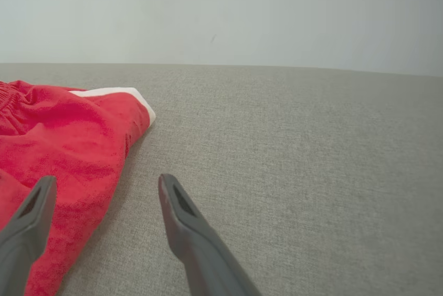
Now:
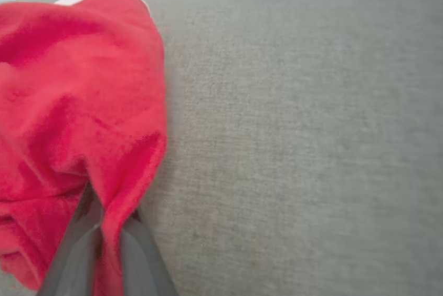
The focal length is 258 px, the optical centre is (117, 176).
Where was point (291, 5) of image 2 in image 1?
[266, 110]
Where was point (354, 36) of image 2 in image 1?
[305, 138]
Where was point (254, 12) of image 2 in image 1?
[240, 112]
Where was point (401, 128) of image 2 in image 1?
[329, 202]
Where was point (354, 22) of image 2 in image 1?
[307, 129]
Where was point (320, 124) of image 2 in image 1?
[278, 195]
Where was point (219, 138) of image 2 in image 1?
[212, 196]
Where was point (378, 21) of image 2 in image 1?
[323, 130]
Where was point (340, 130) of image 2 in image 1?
[290, 200]
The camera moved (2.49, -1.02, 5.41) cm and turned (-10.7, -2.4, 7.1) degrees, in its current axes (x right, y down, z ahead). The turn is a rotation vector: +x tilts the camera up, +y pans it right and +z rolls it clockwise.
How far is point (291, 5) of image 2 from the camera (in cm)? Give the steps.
Same point in image 1: (266, 110)
Lens distortion: too large to triangulate
Depth by eye ≈ 16.5 cm
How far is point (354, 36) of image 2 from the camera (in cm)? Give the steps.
Same point in image 1: (305, 138)
Lens distortion: too large to triangulate
Depth by eye ≈ 13.3 cm
